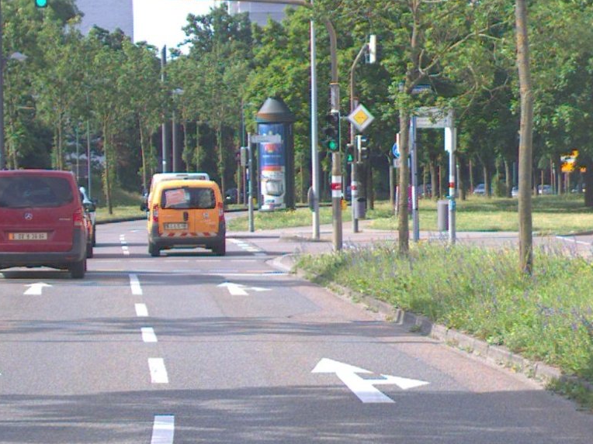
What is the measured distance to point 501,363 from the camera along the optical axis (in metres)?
22.8

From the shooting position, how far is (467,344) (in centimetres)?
2612

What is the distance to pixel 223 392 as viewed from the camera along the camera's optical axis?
65.0ft

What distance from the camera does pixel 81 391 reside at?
783 inches

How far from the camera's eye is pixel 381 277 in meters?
37.8

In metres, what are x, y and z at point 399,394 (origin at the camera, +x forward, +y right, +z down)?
(19.53, 0.76, 1.26)

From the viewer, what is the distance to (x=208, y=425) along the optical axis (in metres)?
17.2

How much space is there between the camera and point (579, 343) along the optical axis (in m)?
21.1

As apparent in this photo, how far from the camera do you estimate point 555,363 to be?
70.8ft

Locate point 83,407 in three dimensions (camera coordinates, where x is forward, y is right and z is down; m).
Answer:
(18.28, -1.45, 1.27)

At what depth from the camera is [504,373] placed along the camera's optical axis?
21785mm

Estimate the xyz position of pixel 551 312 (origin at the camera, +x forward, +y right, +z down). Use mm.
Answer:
(24952, 2395, 851)
